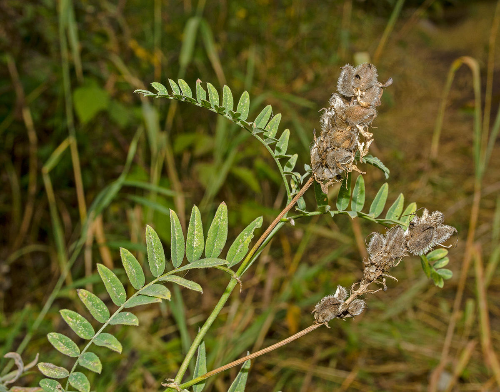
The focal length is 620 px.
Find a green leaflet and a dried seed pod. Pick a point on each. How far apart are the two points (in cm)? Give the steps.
Green leaflet: pixel (194, 236), depth ≈ 25.4 cm
Dried seed pod: pixel (427, 232), depth ≈ 23.1 cm
Offset in the image plane ≈ 8.9 cm
Depth offset = 25.4 - 23.1 = 2.3 cm
Distance = sqrt(offset in the image plane^2 + depth offset^2) = sqrt(8.9^2 + 2.3^2) = 9.2 cm
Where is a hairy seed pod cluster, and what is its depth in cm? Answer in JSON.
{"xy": [346, 124], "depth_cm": 22.6}
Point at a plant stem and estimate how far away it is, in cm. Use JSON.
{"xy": [234, 285], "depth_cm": 22.9}
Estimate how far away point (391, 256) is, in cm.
23.2
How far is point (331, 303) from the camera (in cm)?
23.1
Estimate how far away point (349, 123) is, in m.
0.225
